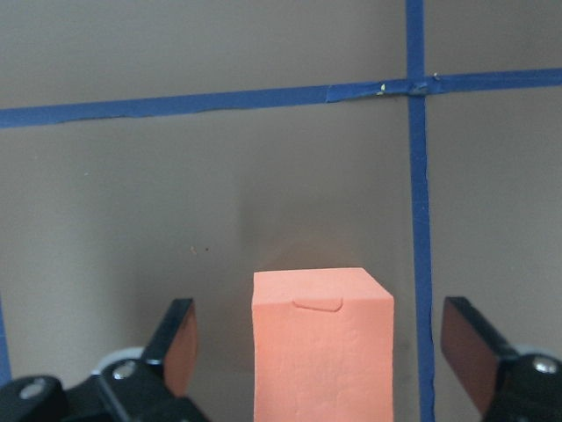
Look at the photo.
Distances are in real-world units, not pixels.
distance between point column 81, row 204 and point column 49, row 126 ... 4.3 centimetres.
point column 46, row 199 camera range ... 21.6 centimetres.
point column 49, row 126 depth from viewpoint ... 21.3 centimetres.
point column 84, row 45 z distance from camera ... 21.1 centimetres.
